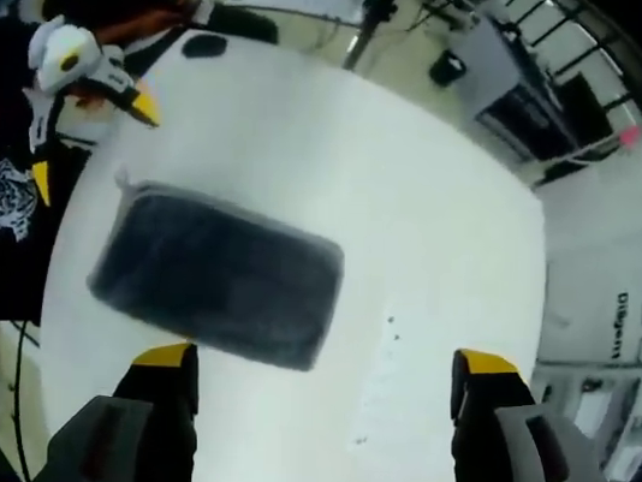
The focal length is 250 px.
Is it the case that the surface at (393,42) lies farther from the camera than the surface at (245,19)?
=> yes
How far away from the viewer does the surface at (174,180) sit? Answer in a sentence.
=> In camera coordinates, the surface at (174,180) has a depth of 330 millimetres.
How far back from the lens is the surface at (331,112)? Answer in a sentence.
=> The surface at (331,112) lies at roughly 430 millimetres from the camera.
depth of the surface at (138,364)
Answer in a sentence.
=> Looking through the camera, the surface at (138,364) is about 75 millimetres away.
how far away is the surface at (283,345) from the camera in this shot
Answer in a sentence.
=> The estimated depth of the surface at (283,345) from the camera is 311 millimetres.
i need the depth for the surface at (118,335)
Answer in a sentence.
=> In this image, the depth of the surface at (118,335) is roughly 264 millimetres.
